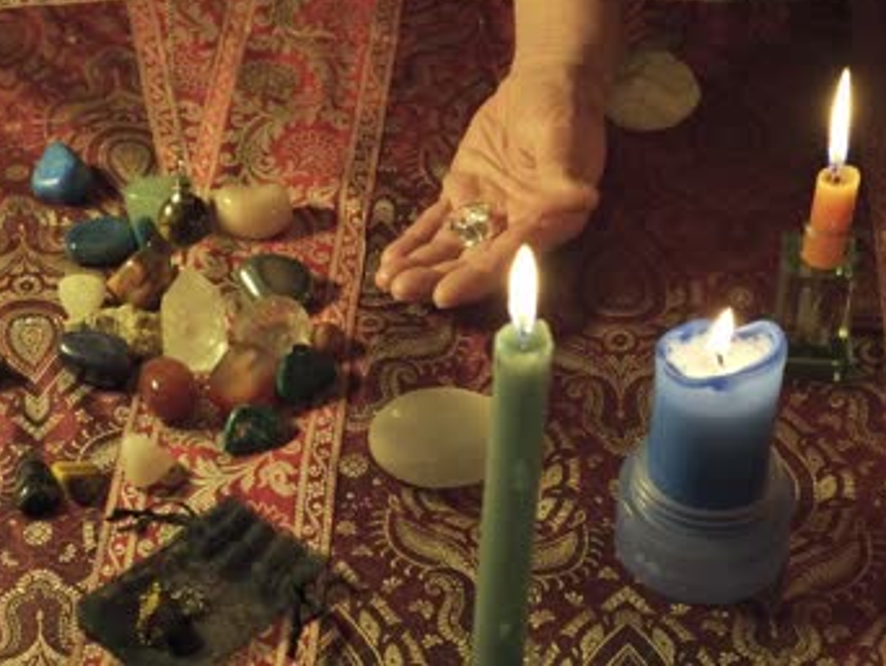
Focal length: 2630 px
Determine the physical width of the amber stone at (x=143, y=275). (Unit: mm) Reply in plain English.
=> To grasp the amber stone at (x=143, y=275), the gripper must open about 24 mm.
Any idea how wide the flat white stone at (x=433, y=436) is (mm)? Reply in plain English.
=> A grasp on the flat white stone at (x=433, y=436) requires a jaw opening of about 56 mm.
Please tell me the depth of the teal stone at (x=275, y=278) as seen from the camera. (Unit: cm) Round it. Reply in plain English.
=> The teal stone at (x=275, y=278) is at a depth of 132 cm.
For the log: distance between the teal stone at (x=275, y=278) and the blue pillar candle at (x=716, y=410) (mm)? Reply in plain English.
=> As the crow flies, the teal stone at (x=275, y=278) to the blue pillar candle at (x=716, y=410) is 286 mm.
